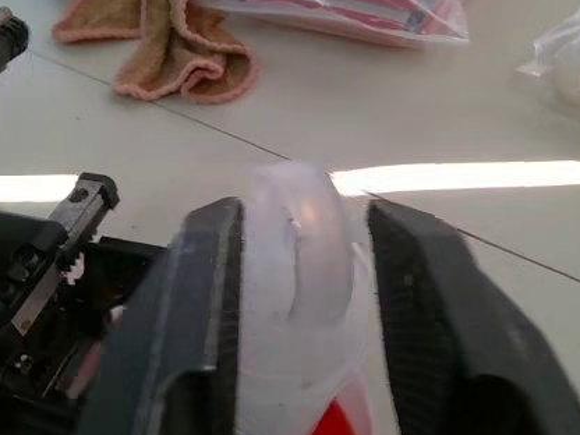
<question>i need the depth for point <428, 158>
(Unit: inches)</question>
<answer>15.8 inches</answer>
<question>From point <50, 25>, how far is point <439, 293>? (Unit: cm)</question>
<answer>59.3 centimetres</answer>
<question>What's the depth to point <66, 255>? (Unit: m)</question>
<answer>0.146 metres</answer>
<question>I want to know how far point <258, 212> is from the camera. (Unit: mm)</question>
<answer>113 millimetres</answer>
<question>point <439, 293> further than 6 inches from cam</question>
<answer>No</answer>
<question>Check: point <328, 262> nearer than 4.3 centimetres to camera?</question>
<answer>No</answer>
